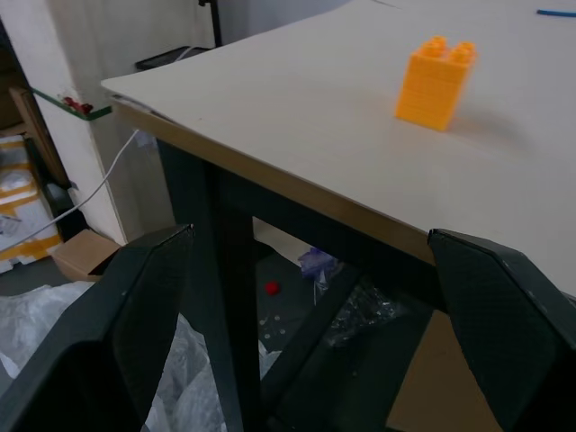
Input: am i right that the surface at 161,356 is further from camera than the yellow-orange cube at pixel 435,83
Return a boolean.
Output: false
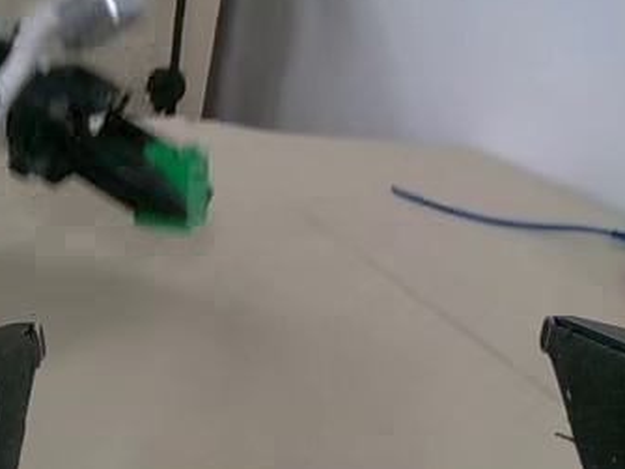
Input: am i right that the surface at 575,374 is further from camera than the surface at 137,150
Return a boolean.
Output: false
